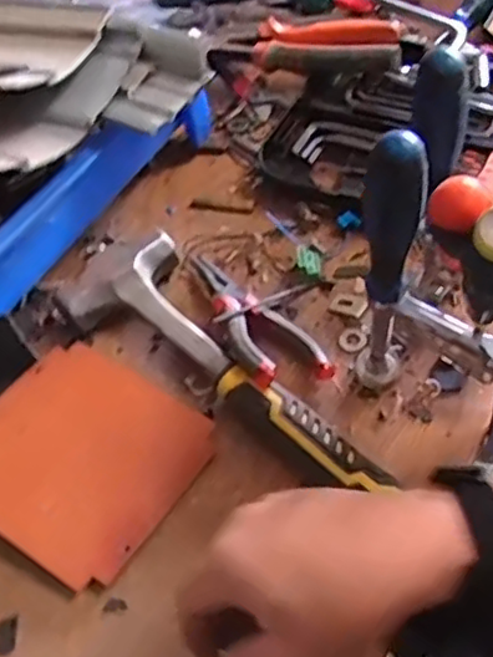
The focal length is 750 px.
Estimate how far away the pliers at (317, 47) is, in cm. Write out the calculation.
Edge pixels: (209, 50), (401, 50)
Physical span across the line of sight ≈ 17.8 cm
Apparent span = 401 − 209 = 192 px
Distance from the camera = focal length × physical span / apparent span = 750 × 17.8 / 192 = 69.5 cm
